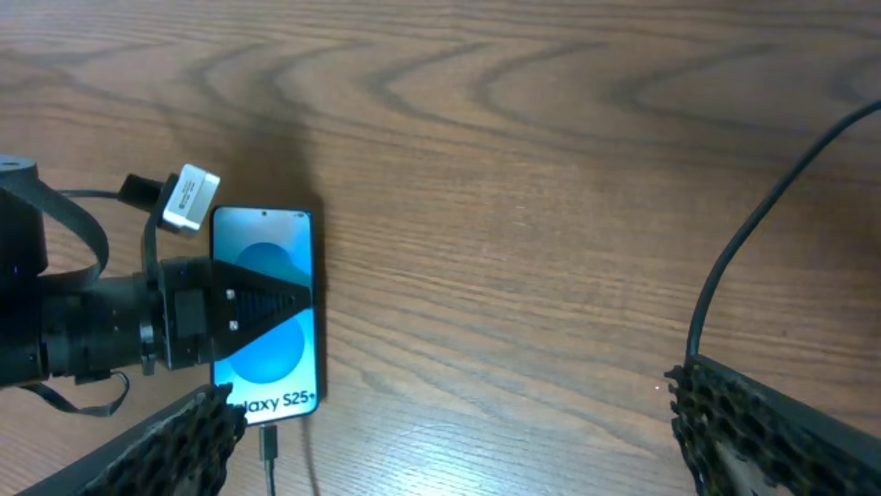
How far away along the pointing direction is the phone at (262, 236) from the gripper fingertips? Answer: 23.5 centimeters
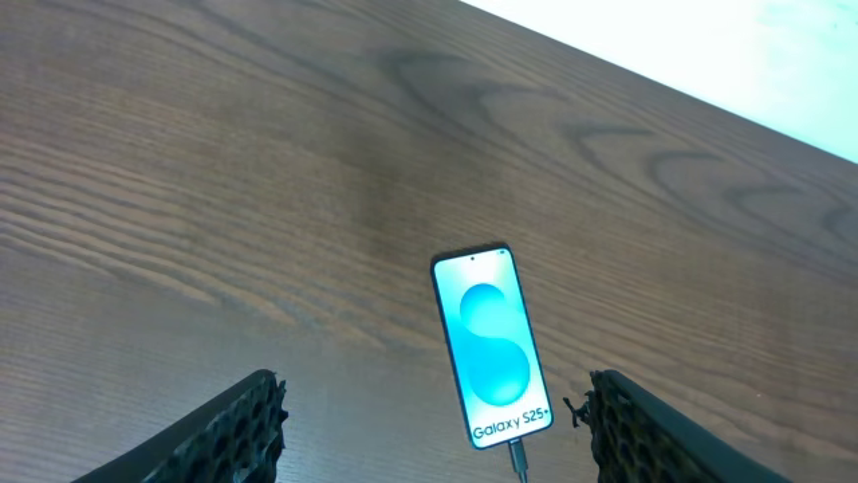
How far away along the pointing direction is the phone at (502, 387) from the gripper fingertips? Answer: 20.0 centimeters
